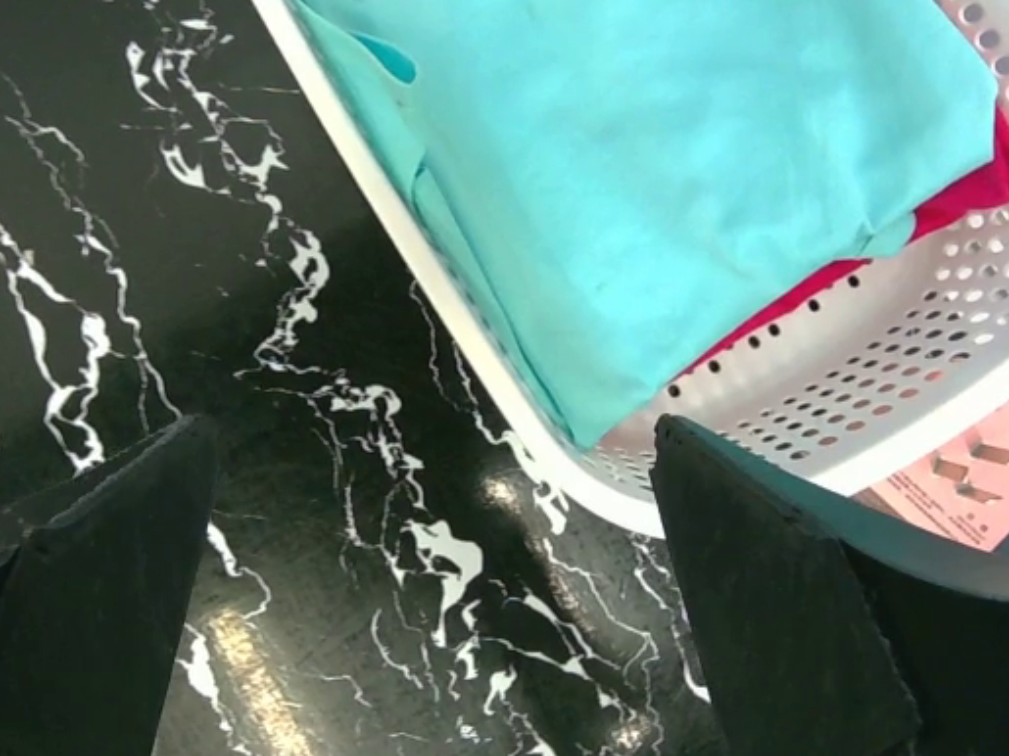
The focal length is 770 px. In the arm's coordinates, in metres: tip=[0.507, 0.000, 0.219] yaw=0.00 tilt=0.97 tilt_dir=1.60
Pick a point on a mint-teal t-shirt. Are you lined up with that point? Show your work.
Mint-teal t-shirt: at (667, 112)
Where the gripper would land if it went straight down: (455, 420)
Offset right in the image ≈ 0.091 m
Offset up in the image ≈ 0.127 m
Image right, in the arm's axes = (cos(yaw), sin(yaw)) = (cos(0.00), sin(0.00)) = (1.000, 0.000)
Image up, in the arm's axes = (-sin(yaw), cos(yaw)) = (0.000, 1.000)
Move = offset right · image right + offset up · image up = 0.091 · (1.000, 0.000) + 0.127 · (0.000, 1.000) = (0.091, 0.127) m
Target = tip + move = (0.507, 0.000) + (0.091, 0.127) = (0.598, 0.127) m
Distance to move = √(0.091² + 0.127²) = 0.156 m
Lined up (within 0.02 m)? 0.156 ≥ 0.02, so no
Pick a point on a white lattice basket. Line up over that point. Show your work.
White lattice basket: at (823, 425)
Where the gripper would land if it went straight down: (455, 420)
Offset right in the image ≈ 0.144 m
Offset up in the image ≈ -0.003 m
Image right, in the arm's axes = (cos(yaw), sin(yaw)) = (cos(0.00), sin(0.00)) = (1.000, 0.000)
Image up, in the arm's axes = (-sin(yaw), cos(yaw)) = (0.000, 1.000)
Move = offset right · image right + offset up · image up = 0.144 · (1.000, 0.000) + (-0.003) · (0.000, 1.000) = (0.144, -0.003) m
Target = tip + move = (0.507, 0.000) + (0.144, -0.003) = (0.651, -0.003) m
Distance to move = √(0.144² + (-0.003)²) = 0.144 m
Lined up already (within 0.02 m)? 0.144 ≥ 0.02, so no
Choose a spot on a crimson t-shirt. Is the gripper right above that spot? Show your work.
Crimson t-shirt: at (976, 181)
Where the gripper would land if it went straight down: (455, 420)
Offset right in the image ≈ 0.208 m
Offset up in the image ≈ 0.092 m
Image right, in the arm's axes = (cos(yaw), sin(yaw)) = (cos(0.00), sin(0.00)) = (1.000, 0.000)
Image up, in the arm's axes = (-sin(yaw), cos(yaw)) = (0.000, 1.000)
Move = offset right · image right + offset up · image up = 0.208 · (1.000, 0.000) + 0.092 · (0.000, 1.000) = (0.208, 0.092) m
Target = tip + move = (0.507, 0.000) + (0.208, 0.092) = (0.715, 0.092) m
Distance to move = √(0.208² + 0.092²) = 0.227 m
Lined up (within 0.02 m)? 0.227 ≥ 0.02, so no
